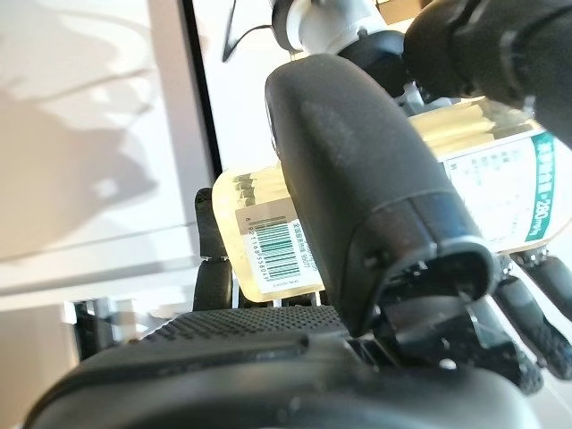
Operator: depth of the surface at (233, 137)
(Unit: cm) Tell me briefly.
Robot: The distance between the lens and the surface at (233, 137) is 29.6 centimetres.
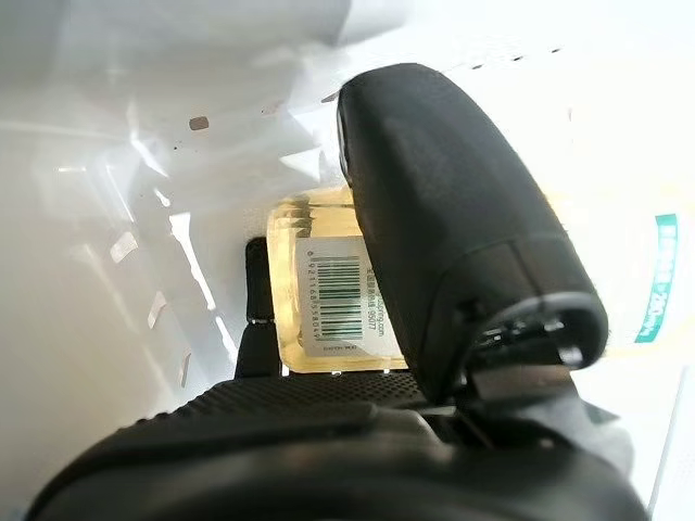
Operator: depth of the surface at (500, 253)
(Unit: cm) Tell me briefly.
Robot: The distance between the lens and the surface at (500, 253) is 4.5 centimetres.
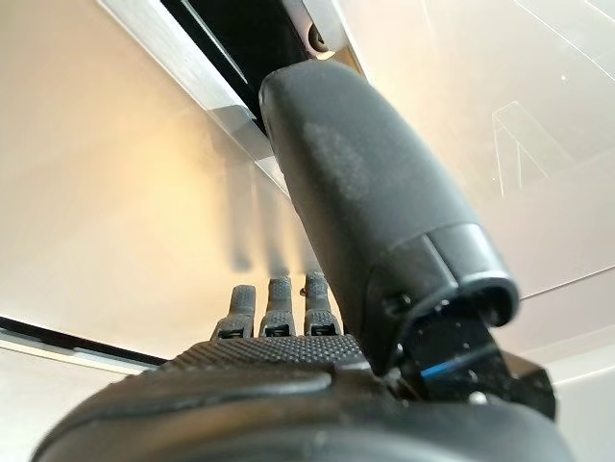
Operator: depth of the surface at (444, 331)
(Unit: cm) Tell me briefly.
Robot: The distance between the lens and the surface at (444, 331) is 5.3 centimetres.
